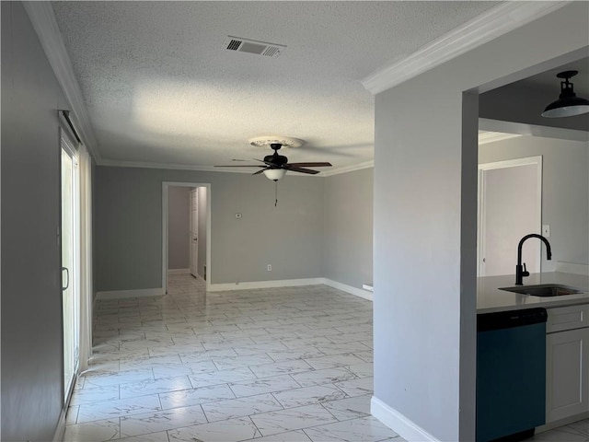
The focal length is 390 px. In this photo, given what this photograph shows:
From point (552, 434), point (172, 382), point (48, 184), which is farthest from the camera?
point (172, 382)

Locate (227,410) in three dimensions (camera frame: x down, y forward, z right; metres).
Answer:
(1.45, 3.03, -0.51)

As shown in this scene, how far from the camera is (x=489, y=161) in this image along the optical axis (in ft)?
16.1

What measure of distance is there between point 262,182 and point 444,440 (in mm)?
6493

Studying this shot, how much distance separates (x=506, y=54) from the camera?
6.48ft

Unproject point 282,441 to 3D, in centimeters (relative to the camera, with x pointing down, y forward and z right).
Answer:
(146, 261, -8)

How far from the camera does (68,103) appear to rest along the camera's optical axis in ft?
9.87

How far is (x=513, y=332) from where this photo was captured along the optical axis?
2521mm

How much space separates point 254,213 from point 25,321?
6622 millimetres

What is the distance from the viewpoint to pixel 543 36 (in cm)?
179

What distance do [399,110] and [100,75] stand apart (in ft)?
7.06

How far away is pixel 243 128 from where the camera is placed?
14.6 feet

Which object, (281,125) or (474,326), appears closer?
(474,326)

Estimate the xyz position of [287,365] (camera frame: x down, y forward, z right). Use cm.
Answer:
(146, 401, -7)

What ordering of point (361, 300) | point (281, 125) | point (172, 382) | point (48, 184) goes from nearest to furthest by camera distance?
point (48, 184), point (172, 382), point (281, 125), point (361, 300)

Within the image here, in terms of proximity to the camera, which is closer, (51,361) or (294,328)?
(51,361)

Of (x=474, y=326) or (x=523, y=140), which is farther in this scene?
(x=523, y=140)

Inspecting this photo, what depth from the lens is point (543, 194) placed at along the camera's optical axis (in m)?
4.15

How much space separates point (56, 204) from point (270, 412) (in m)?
2.10

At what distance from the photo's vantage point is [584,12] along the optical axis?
1616 mm

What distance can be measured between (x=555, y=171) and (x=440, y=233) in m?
2.50

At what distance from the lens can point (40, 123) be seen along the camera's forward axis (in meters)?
1.99

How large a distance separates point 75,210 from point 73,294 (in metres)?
0.81
